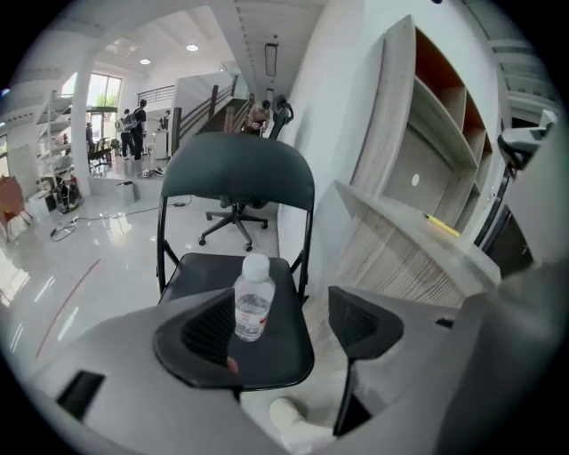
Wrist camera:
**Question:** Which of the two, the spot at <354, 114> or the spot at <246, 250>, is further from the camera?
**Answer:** spot at <246, 250>

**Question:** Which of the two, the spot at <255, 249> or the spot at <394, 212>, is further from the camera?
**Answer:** spot at <255, 249>

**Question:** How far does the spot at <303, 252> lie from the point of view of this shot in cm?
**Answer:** 39.0

